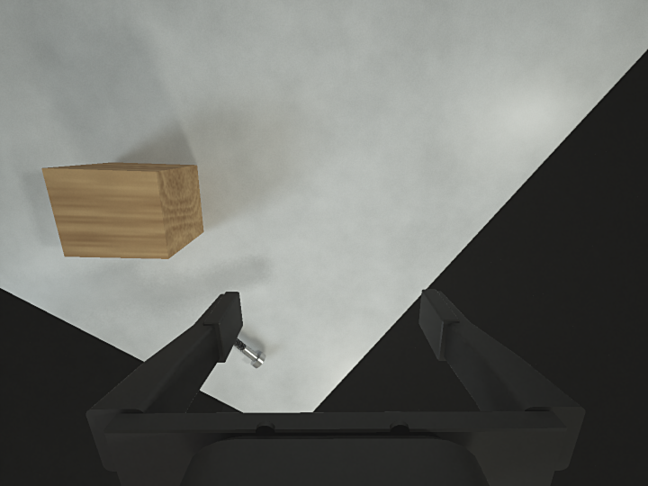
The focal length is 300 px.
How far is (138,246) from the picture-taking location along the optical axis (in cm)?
19.2

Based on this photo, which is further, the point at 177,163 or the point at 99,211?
the point at 177,163

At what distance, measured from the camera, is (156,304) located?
10.92 inches

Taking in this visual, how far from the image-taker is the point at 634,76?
98.4 cm

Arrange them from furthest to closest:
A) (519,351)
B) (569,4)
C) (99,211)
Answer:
(519,351)
(569,4)
(99,211)

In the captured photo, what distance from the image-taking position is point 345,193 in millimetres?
248

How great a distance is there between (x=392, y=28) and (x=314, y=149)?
101mm

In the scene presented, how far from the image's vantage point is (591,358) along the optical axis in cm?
134.3

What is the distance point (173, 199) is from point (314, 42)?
150 millimetres

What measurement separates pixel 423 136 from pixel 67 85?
0.272 meters

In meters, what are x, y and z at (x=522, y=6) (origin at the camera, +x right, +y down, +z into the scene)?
(0.141, -0.168, 0.210)

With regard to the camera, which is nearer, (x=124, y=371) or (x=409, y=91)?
(x=409, y=91)

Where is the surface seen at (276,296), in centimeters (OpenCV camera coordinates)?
(-4.4, 5.0, 27.7)

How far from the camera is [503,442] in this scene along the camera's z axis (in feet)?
0.246

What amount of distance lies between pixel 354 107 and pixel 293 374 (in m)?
0.259

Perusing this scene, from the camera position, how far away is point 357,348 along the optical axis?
298mm

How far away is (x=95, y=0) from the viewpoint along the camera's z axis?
203 mm
